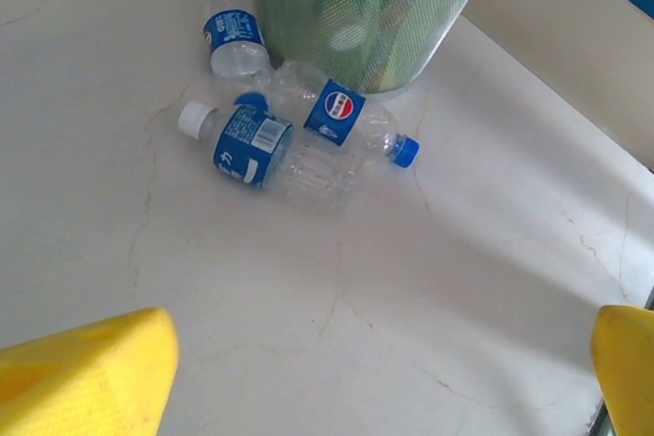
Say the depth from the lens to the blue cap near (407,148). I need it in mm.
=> Approximately 462 mm
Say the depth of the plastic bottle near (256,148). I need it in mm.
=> Approximately 377 mm
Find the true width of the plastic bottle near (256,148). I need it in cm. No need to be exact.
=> Approximately 6 cm
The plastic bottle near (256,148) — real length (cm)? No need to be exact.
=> Approximately 16 cm
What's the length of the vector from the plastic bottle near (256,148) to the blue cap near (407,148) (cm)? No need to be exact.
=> Approximately 16 cm
